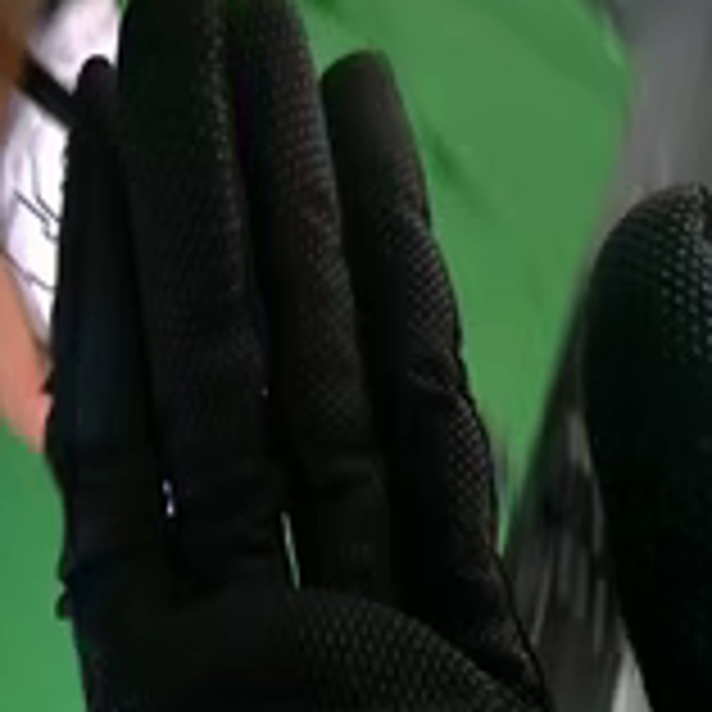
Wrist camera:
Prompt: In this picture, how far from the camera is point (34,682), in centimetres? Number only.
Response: 114.1

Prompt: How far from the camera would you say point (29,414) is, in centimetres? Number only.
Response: 65.9

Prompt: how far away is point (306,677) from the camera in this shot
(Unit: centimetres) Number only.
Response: 6.8

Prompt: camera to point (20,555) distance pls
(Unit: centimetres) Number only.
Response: 109.7

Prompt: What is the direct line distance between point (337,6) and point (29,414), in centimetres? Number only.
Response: 90.6

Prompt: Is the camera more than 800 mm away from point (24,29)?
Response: No

